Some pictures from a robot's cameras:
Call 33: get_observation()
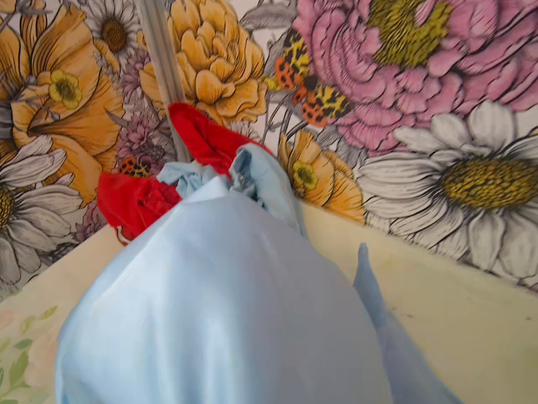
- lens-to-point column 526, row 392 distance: 35.6 cm
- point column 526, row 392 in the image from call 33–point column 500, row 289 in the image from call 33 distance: 13.5 cm
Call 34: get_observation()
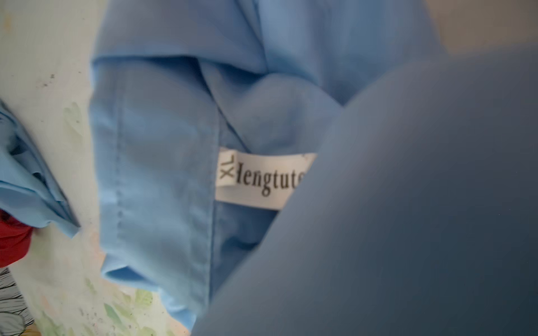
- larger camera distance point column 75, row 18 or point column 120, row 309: point column 120, row 309
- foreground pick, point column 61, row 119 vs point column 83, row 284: point column 61, row 119
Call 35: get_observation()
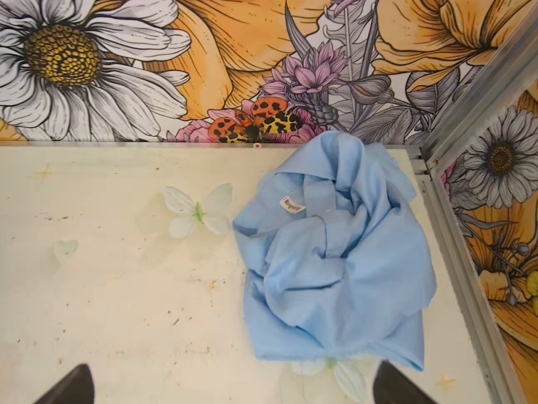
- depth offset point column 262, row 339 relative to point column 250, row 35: -5.1 cm
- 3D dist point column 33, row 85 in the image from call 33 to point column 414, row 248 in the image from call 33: 71.0 cm
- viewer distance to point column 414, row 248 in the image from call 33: 51.4 cm
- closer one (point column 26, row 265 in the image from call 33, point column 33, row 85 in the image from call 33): point column 33, row 85 in the image from call 33
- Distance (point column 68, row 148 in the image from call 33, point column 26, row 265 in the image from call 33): 24.4 cm
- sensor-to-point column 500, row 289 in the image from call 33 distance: 45.3 cm
